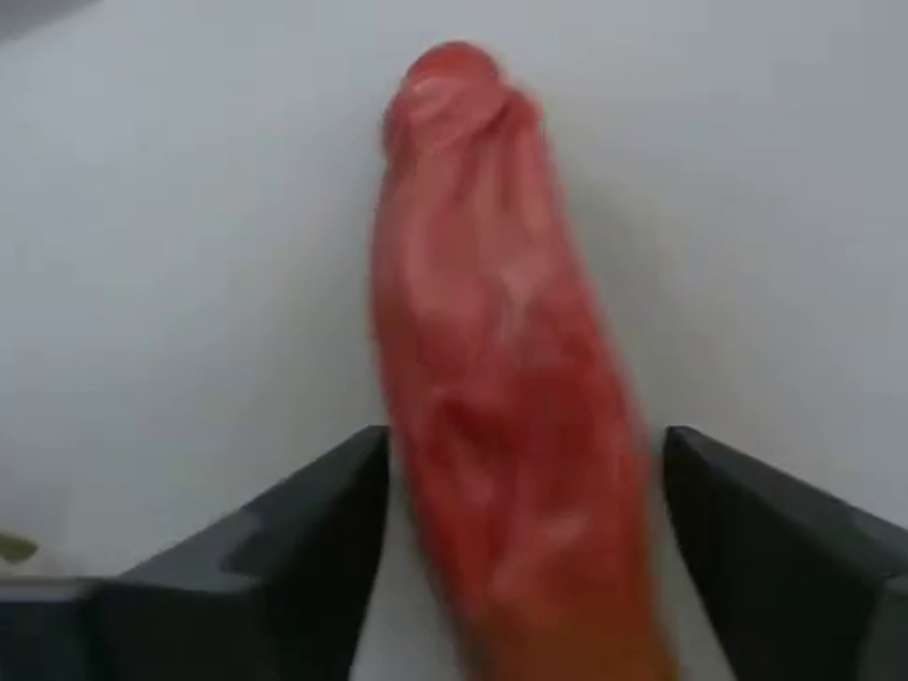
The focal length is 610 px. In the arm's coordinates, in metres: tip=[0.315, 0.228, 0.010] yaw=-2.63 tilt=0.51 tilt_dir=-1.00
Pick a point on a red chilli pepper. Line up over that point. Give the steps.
Red chilli pepper: pixel (502, 379)
Spot straight below the gripper: (529, 452)
Error right in the picture ≈ -0.005 m
Error up in the picture ≈ 0.009 m
Picture right, in the arm's axes = (cos(yaw), sin(yaw)) = (cos(-2.63), sin(-2.63)) = (-0.872, -0.490)
Picture up, in the arm's axes = (-sin(yaw), cos(yaw)) = (0.490, -0.872)
Move = error right · picture right + error up · picture up = -0.005 · (-0.872, -0.490) + 0.009 · (0.490, -0.872) = (0.009, -0.005) m
Target = tip + move = (0.315, 0.228) + (0.009, -0.005) = (0.324, 0.223) m
Distance to move = √(0.009² + (-0.005)²) = 0.010 m
Lined up before the move (within 0.02 m)? 0.010 < 0.02, so yes
